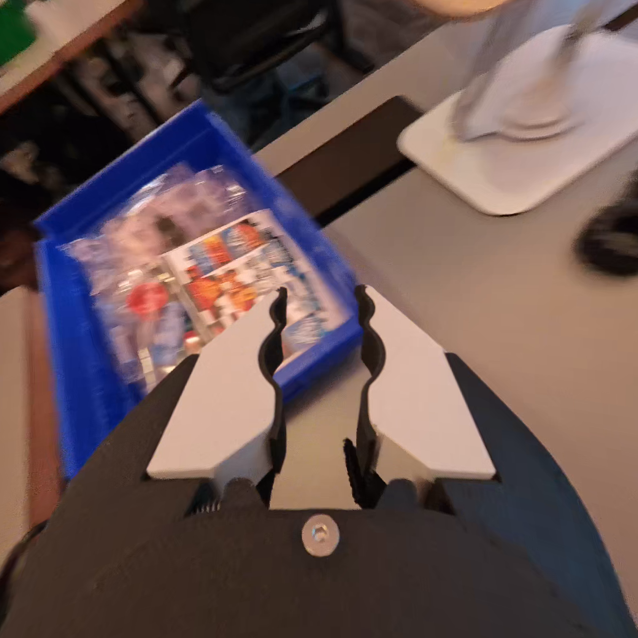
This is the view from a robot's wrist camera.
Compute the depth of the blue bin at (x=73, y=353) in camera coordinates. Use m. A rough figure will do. Its depth is about 0.25 metres.
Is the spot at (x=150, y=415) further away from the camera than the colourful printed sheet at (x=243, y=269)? Nope
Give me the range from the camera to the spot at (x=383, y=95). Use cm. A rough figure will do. Its depth is about 39 centimetres.
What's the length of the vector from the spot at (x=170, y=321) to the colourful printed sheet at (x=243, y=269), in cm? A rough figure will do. I get 8 centimetres.
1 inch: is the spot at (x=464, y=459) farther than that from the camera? Yep
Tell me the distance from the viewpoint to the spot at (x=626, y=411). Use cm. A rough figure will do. Around 20 centimetres.
